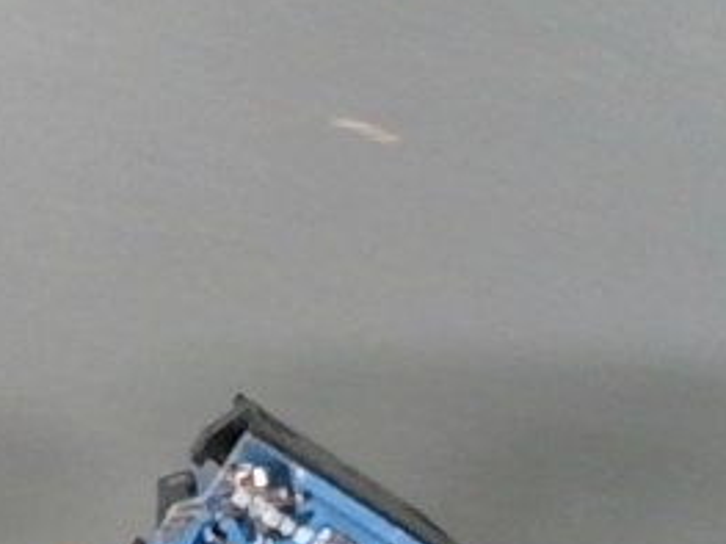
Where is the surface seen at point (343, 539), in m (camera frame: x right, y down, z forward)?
(-0.002, 0.033, 0.131)

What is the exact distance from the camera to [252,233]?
0.809 feet

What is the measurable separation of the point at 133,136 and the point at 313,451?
0.12 meters

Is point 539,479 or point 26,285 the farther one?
point 539,479

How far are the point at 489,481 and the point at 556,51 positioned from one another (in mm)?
100

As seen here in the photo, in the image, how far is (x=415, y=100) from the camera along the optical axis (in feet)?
0.81

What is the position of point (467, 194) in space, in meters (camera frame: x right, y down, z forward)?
(0.023, -0.017, 0.252)

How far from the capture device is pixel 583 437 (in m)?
0.26

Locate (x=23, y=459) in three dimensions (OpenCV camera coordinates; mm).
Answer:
(-81, 45, 246)

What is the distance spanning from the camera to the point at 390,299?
0.828ft

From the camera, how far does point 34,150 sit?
23.8cm

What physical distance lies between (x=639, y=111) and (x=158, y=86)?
0.353ft

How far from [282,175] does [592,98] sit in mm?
71

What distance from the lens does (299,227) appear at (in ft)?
0.81

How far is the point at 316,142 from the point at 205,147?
0.082ft

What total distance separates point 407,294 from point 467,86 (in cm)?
4.8

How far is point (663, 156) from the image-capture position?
25.6 centimetres

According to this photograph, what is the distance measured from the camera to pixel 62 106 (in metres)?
0.24

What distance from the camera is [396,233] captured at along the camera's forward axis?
0.25 meters
